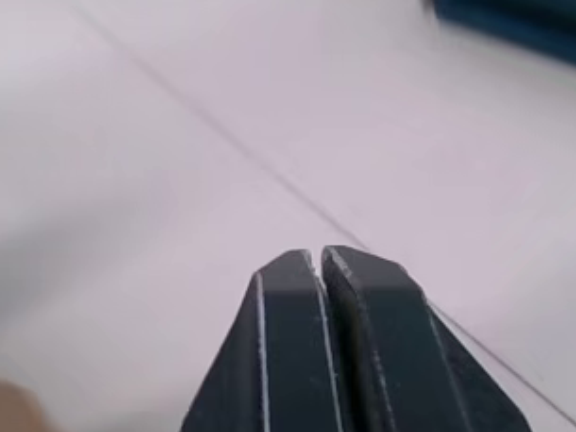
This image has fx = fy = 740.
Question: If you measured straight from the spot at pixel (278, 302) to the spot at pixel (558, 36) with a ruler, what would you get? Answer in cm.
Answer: 41.8 cm

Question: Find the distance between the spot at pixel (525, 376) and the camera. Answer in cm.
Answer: 25.9 cm

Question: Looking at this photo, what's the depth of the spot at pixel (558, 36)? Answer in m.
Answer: 0.445 m

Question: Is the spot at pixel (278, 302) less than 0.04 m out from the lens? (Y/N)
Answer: N

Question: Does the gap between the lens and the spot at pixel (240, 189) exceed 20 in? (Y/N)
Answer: N

